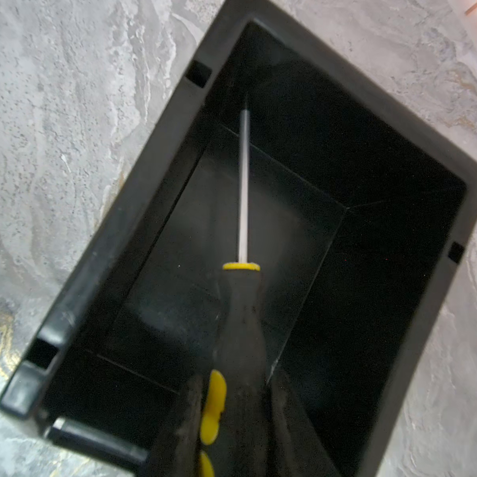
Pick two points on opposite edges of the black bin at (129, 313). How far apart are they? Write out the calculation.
Actual size ≈ 12.3 cm
Edge pixels: (117, 197), (415, 366)
Size in pixels = √((415 − 117)² + (366 − 197)²) = 343 px
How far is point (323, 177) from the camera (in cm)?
16.4
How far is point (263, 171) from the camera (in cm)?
17.0
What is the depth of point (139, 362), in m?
0.153
